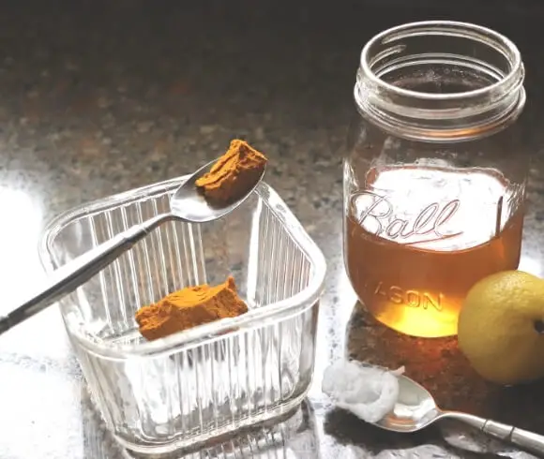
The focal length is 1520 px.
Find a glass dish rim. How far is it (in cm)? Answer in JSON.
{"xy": [206, 329], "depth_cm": 58.3}
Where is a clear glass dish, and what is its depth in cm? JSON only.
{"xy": [205, 354], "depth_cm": 59.1}
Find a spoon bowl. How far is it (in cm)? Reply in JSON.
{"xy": [199, 203], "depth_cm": 64.8}
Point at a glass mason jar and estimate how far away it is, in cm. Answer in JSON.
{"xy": [433, 170], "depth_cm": 64.7}
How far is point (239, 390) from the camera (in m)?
0.61
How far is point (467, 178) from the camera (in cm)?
64.8
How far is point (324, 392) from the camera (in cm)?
63.0
